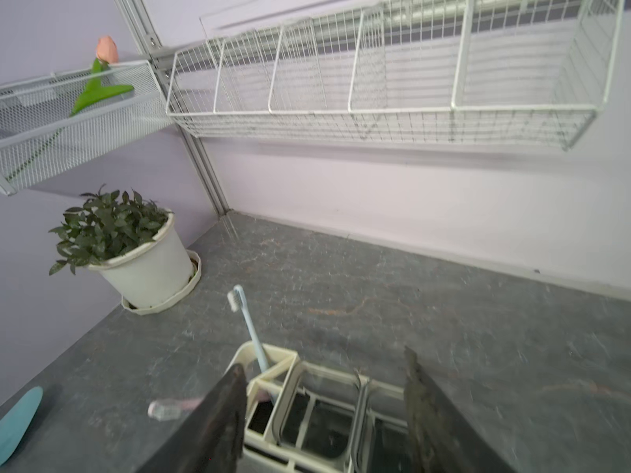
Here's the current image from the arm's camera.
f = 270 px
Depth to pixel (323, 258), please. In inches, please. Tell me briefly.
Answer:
The distance between the lens and pixel (323, 258) is 22.8 in.
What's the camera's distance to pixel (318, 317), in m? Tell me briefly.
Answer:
The estimated depth of pixel (318, 317) from the camera is 0.469 m.
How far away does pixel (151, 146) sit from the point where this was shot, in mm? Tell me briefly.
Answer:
The distance from the camera to pixel (151, 146) is 639 mm.
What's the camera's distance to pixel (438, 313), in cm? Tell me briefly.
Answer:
The estimated depth of pixel (438, 313) from the camera is 43.3 cm.
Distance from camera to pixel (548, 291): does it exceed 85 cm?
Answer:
No
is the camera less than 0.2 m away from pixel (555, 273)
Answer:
No
